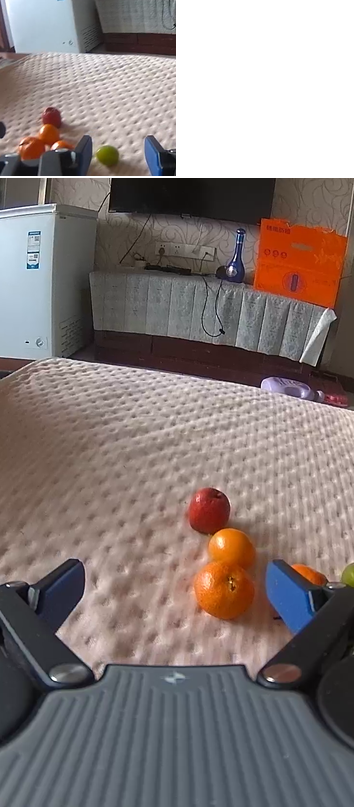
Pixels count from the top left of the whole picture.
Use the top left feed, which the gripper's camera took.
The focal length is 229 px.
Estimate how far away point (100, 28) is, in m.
2.260
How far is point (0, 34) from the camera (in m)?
2.215
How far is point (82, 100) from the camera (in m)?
0.433
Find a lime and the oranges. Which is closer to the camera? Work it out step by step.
Lime: pixel (107, 155), depth ≈ 26.7 cm
Oranges: pixel (48, 134), depth ≈ 31.0 cm
Comparison: 26.7 < 31.0
Closer to the camera: lime
